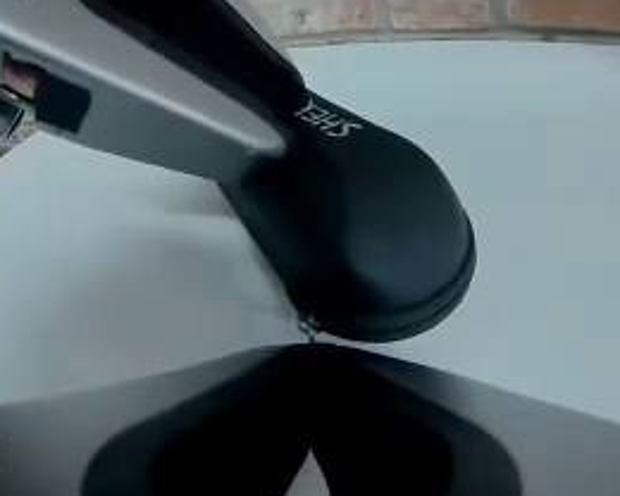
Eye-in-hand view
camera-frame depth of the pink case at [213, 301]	not in frame
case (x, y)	[356, 208]
